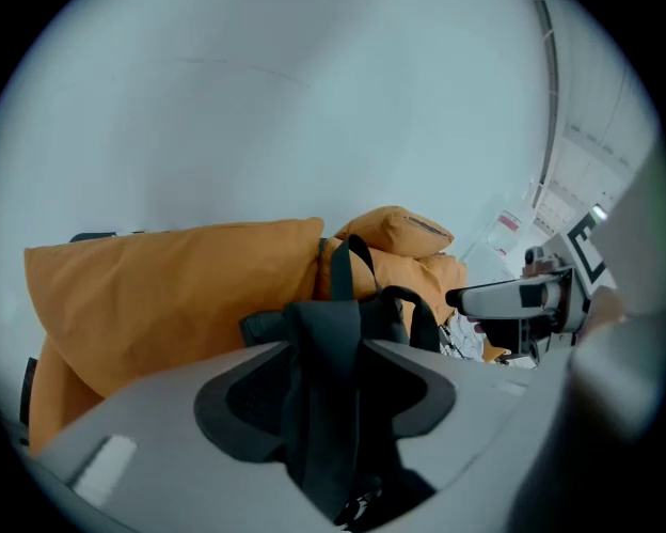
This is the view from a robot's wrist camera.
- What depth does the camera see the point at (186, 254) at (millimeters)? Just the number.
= 160
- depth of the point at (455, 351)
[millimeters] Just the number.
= 633
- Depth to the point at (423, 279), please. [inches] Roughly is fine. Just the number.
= 16
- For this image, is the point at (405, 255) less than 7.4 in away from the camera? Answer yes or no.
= No.
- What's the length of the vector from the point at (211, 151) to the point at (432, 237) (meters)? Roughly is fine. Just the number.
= 0.52
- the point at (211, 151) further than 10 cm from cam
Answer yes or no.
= Yes.
